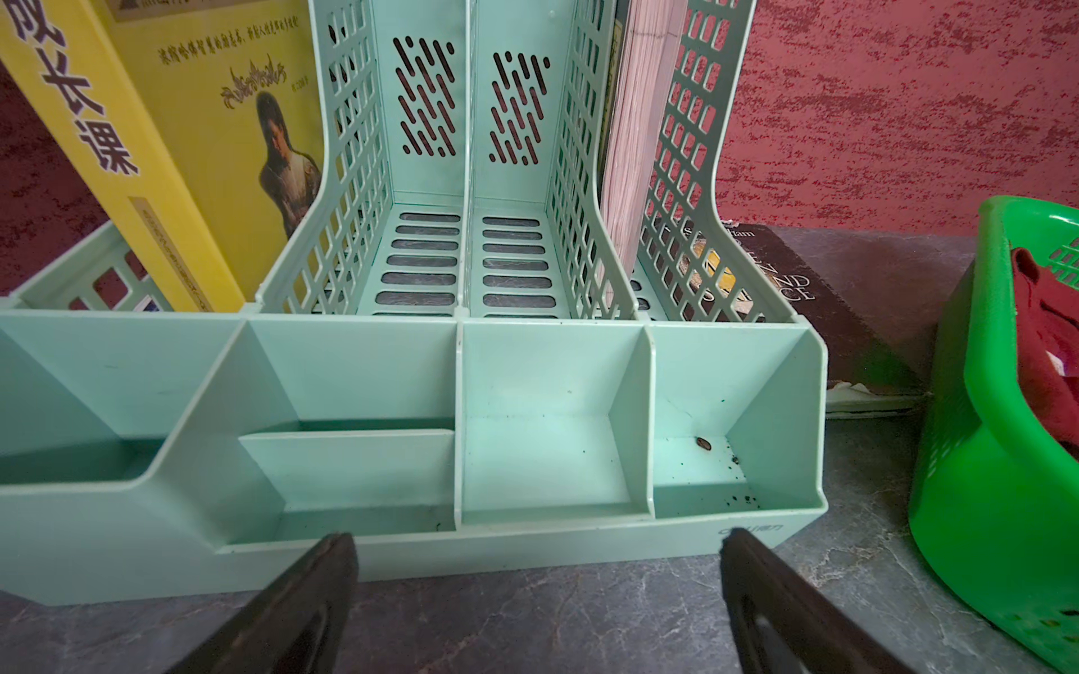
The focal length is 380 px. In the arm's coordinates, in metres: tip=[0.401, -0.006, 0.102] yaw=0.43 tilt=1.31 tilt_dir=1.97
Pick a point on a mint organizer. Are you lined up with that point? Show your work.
Mint organizer: pixel (481, 419)
Where the gripper would land if lowered vertically: (511, 640)
Error right in the picture ≈ -0.022 m
Error up in the picture ≈ 0.079 m
Picture right, in the arm's axes = (cos(yaw), sin(yaw)) = (cos(0.43), sin(0.43)) = (0.909, 0.417)
Picture up, in the arm's axes = (-sin(yaw), cos(yaw)) = (-0.417, 0.909)
Move = error right × picture right + error up × picture up = -0.022 × (0.909, 0.417) + 0.079 × (-0.417, 0.909) = (-0.053, 0.063) m
Target = tip + move = (0.401, -0.006) + (-0.053, 0.063) = (0.348, 0.057) m
Length of the move = √((-0.053)² + 0.063²) = 0.082 m
Lined up (within 0.02 m)? 0.082 ≥ 0.02, so no
